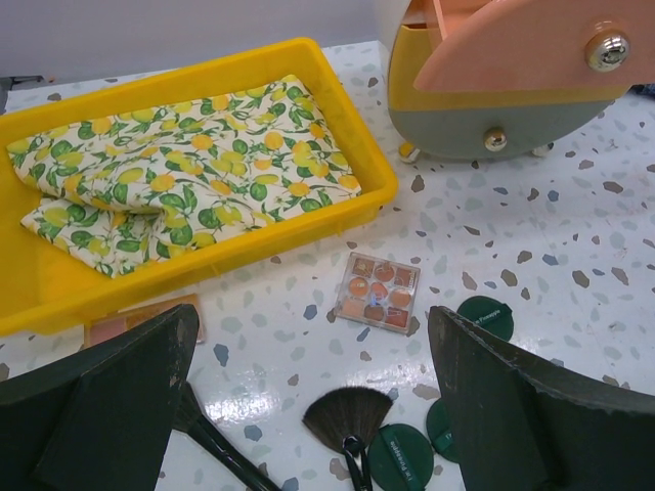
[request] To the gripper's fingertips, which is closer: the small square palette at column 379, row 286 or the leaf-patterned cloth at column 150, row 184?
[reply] the small square palette
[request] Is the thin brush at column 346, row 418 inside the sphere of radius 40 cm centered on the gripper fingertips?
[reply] yes
